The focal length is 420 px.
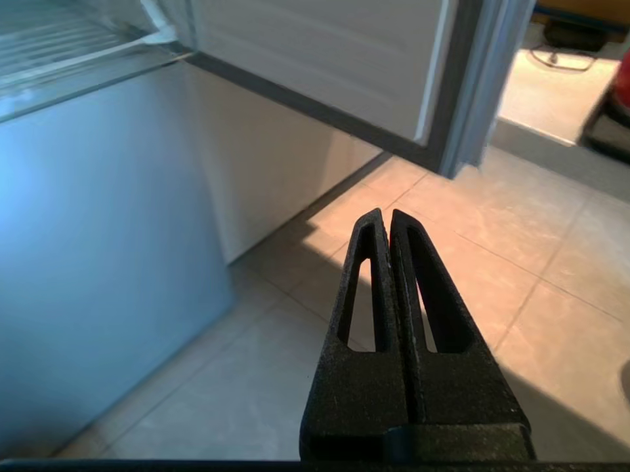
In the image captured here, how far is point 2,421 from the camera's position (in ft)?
2.887

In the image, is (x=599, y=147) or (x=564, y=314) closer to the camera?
(x=599, y=147)

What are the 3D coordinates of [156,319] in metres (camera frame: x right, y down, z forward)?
(-0.386, 0.204, 1.076)

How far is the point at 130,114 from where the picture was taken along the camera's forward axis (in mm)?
770

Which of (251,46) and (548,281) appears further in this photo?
(548,281)

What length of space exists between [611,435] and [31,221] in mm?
1395

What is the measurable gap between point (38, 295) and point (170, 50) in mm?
496

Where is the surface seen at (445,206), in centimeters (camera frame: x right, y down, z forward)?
(52.0, -11.8, 165.6)

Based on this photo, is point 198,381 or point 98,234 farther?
point 198,381

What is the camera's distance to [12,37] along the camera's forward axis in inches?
25.88

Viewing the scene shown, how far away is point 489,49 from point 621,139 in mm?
210

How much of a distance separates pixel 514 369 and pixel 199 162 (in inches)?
39.81

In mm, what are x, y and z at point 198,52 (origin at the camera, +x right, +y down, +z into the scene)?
(-171, -272, 644)

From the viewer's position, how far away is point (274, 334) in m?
1.276

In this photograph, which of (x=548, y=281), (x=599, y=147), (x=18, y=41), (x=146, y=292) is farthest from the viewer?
(x=548, y=281)

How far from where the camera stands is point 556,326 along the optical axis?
127.2 centimetres

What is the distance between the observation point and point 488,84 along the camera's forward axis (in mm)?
406

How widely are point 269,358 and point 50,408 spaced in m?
0.510

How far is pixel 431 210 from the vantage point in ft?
5.374

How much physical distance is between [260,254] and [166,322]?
0.453 metres

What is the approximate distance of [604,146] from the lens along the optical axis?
0.436 metres

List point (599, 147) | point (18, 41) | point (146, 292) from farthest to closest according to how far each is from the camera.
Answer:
point (146, 292)
point (18, 41)
point (599, 147)

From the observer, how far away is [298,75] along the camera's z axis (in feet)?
1.745
